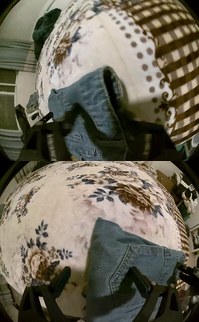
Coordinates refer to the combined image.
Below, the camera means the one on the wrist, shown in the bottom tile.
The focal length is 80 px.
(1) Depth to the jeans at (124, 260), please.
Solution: 0.129 m, roughly.
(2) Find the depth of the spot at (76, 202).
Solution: Estimated at 0.174 m.
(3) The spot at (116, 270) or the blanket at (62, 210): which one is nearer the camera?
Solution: The spot at (116, 270) is the nearer one.
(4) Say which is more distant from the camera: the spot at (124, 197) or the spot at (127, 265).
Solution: Probably the spot at (124, 197).
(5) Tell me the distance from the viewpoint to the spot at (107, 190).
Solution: Maybe 0.192 m.
